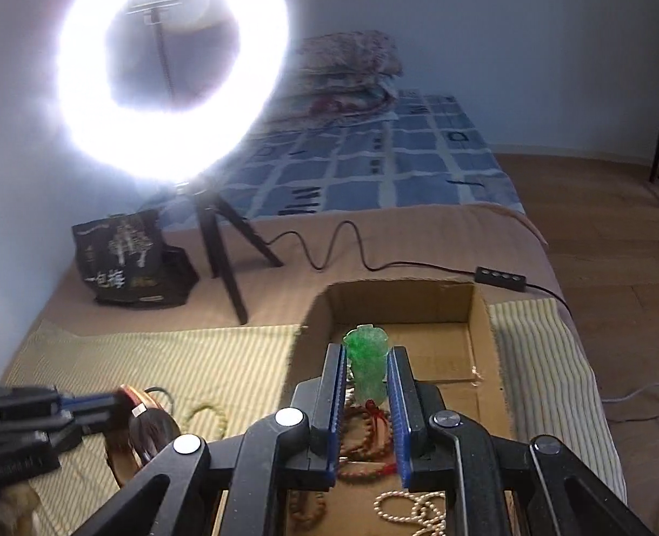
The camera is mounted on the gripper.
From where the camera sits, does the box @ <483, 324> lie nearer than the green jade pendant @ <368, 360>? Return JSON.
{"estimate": false}
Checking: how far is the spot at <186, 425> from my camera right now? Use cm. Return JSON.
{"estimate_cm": 31.6}
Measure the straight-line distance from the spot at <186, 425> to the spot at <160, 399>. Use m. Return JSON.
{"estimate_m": 0.059}
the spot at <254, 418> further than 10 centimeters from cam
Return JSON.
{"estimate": true}
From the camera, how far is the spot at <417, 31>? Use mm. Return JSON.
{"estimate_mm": 1167}
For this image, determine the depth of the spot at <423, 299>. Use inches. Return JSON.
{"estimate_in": 13.4}
